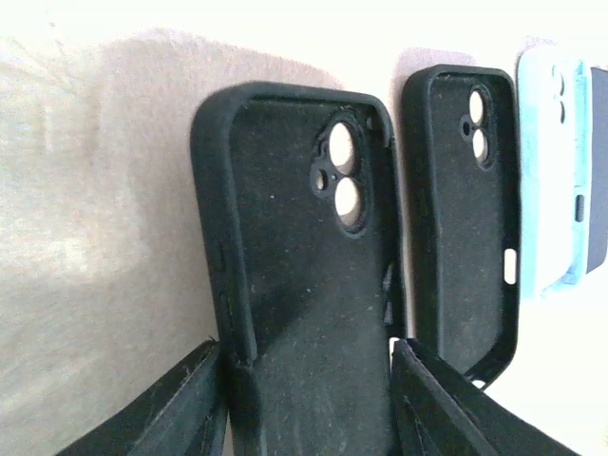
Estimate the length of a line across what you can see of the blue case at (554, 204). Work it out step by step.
Actual span ~ 15.3 cm
Opposite edges: (554, 47), (554, 290)
Span in pixels = 290 - 47 = 243 px
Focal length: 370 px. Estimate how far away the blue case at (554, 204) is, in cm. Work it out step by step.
Distance = focal length * actual span / span in pixels = 370 * 15.3 / 243 = 23.3 cm
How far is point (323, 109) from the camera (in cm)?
11.3
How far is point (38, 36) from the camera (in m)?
0.075
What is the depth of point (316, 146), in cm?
11.3
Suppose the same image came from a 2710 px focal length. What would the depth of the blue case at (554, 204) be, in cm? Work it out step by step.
Distance = focal length * actual span / span in pixels = 2710 * 15.3 / 243 = 170.6 cm
